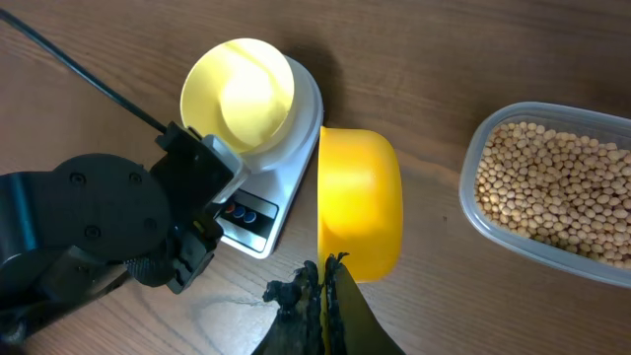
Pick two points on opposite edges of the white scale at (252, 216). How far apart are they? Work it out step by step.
Actual size ≈ 20.4 cm
Edge pixels: (238, 249), (312, 78)
Apparent size = √((312 - 238)² + (249 - 78)²) = 186 px
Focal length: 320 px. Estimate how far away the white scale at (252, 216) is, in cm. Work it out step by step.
Depth = focal length · actual size / apparent size = 320 · 20.4 / 186 = 35.1 cm
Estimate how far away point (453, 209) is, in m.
0.320
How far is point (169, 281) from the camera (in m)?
0.269
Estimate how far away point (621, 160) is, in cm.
24.9
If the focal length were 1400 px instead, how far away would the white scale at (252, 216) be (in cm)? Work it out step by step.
Depth = focal length · actual size / apparent size = 1400 · 20.4 / 186 = 153.5 cm
